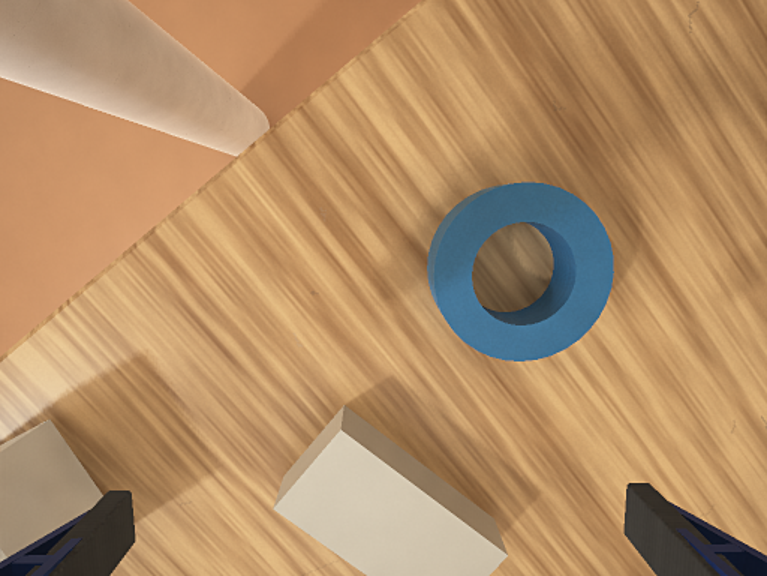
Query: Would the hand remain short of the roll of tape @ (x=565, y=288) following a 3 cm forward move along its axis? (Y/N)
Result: Y
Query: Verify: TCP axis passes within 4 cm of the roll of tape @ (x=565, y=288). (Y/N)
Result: N
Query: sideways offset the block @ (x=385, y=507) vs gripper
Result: right 0.2 cm
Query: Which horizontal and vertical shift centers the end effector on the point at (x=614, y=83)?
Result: right 7.6 cm, up 10.8 cm
